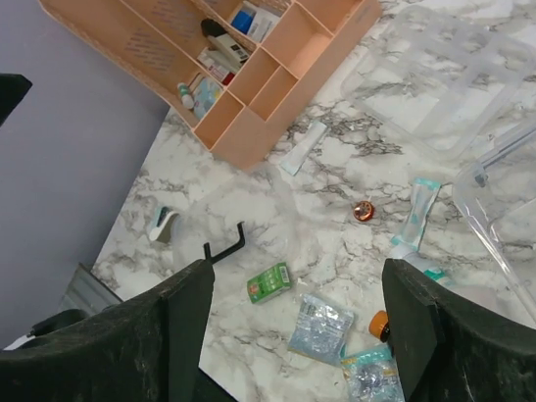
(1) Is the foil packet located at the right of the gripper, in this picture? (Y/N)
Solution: Y
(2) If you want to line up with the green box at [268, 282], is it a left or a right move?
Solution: Left
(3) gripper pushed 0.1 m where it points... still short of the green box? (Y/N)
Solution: Y
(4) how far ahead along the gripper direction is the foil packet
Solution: 0.107 m
